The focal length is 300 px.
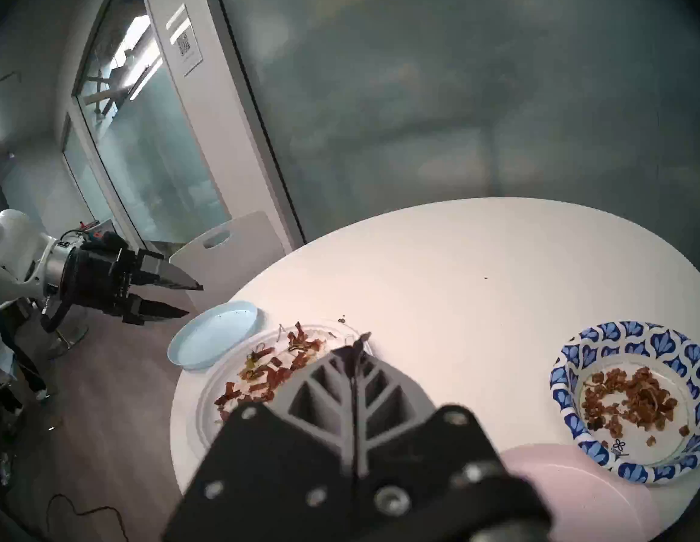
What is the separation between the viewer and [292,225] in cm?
144.5

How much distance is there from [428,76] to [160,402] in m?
2.00

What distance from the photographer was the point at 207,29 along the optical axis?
1038 mm

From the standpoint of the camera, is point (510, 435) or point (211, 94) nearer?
point (510, 435)

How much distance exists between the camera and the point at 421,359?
1.227 ft

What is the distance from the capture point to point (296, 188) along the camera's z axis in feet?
4.41

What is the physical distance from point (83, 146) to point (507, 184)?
4576mm

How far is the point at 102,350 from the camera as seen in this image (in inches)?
89.75

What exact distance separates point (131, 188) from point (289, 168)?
102.88 inches

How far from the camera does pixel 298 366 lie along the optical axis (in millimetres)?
418

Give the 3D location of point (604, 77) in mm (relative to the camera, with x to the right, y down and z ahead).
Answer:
(594, -453, 536)

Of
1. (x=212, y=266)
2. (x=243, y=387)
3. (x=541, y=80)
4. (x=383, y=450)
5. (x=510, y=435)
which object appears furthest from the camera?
(x=212, y=266)

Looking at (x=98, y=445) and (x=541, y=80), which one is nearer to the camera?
(x=541, y=80)

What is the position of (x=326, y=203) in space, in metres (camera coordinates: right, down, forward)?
(-0.102, -0.301, 1.291)

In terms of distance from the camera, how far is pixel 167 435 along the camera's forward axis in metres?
1.31

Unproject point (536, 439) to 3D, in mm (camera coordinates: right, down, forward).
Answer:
(175, 158, 245)

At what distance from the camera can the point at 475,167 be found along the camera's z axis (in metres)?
0.87

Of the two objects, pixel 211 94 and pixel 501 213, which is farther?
pixel 211 94

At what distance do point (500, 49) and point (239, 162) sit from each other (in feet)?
3.81

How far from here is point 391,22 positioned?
76.4 cm

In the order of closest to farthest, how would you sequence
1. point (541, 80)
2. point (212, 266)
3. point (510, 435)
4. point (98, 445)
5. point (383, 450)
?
point (383, 450)
point (510, 435)
point (541, 80)
point (212, 266)
point (98, 445)

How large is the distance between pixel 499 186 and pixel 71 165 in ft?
20.84

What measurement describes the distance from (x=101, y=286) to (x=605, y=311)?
0.65 meters
